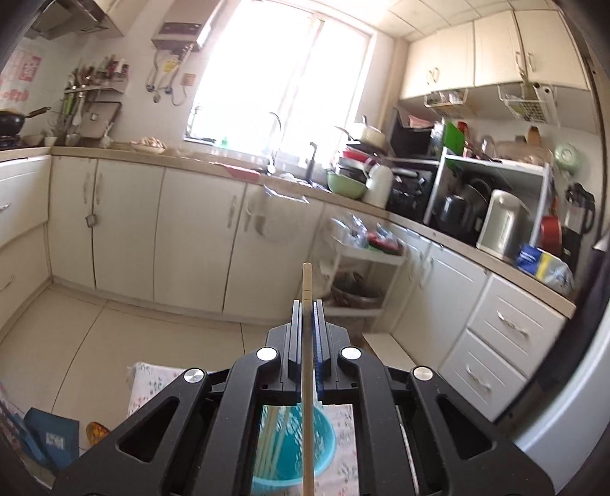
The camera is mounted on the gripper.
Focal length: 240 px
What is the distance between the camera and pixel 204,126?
about 128.9 centimetres
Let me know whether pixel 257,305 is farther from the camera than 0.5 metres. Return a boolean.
true
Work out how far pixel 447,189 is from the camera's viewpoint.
about 112.5 centimetres
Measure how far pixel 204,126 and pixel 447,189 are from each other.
about 154.9 centimetres
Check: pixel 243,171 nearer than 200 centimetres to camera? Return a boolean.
true
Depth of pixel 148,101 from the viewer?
about 104.4 centimetres
